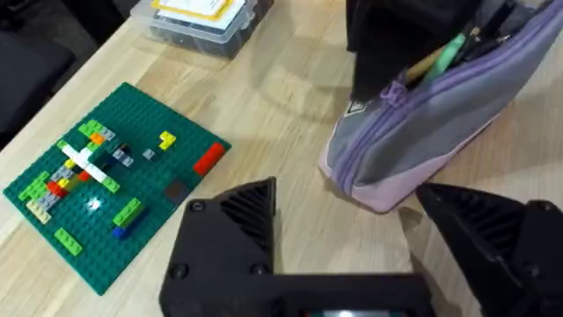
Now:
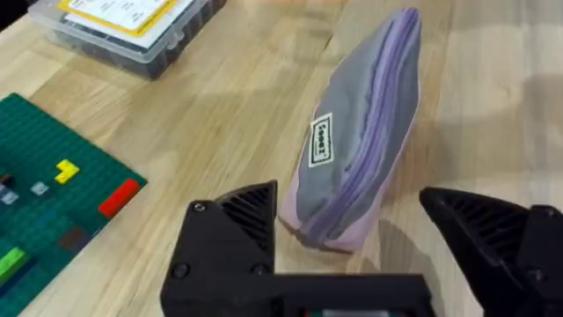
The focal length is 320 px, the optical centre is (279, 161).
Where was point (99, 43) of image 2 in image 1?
[185, 31]
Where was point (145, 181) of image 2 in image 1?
[229, 145]
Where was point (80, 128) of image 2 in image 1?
[175, 105]
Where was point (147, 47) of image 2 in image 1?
[224, 28]
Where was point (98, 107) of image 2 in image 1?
[187, 87]
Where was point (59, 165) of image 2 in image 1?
[161, 136]
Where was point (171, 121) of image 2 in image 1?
[248, 94]
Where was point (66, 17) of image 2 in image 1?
[158, 13]
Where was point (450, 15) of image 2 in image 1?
out of view
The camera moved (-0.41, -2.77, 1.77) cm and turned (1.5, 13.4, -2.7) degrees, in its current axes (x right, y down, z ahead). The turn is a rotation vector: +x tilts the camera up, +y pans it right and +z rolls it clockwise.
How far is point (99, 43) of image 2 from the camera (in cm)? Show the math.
Same point in image 1: (185, 31)
Lens distortion: small
With the camera's turn undone = (185, 31) rotated by (-1.5, -13.4, 2.7) degrees = (105, 22)
Shift in y = 22 - 43 = -21 px
Pixels from centre = 22 - 161 = -139 px
Depth = (focal length · move down - pixels from centre · move ahead) / shift = (320 · (-2.77) - (-139) · 1.77) / (-21) = (-886.4 - (-246.03)) / (-21) = -640.37 / (-21) = 30.5 cm
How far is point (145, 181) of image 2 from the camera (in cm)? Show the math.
Same point in image 1: (229, 145)
Lens distortion: small
With the camera's turn undone = (229, 145) rotated by (-1.5, -13.4, 2.7) degrees = (149, 148)
Shift in y = 148 - 181 = -33 px
Pixels from centre = 148 - 161 = -13 px
Depth = (focal length · move down - pixels from centre · move ahead) / shift = (320 · (-2.77) - (-13) · 1.77) / (-33) = (-886.4 - (-23.01)) / (-33) = -863.39 / (-33) = 26.2 cm
